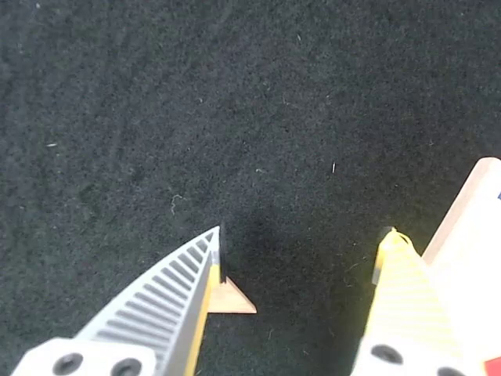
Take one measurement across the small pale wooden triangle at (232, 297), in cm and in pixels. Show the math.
Actual size ≈ 1.3 cm
Endpoints: (232, 281), (232, 312)
Apparent size = 312 - 281 = 31 px
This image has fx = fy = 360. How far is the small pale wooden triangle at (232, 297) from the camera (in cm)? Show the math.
Distance = focal length × actual size / apparent size = 360 × 1.3 / 31 = 15.1 cm
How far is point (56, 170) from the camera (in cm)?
13.8
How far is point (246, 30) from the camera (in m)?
0.144
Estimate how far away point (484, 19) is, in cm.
15.5
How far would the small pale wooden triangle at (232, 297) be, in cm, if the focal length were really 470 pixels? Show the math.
Distance = focal length × actual size / apparent size = 470 × 1.3 / 31 = 19.7 cm
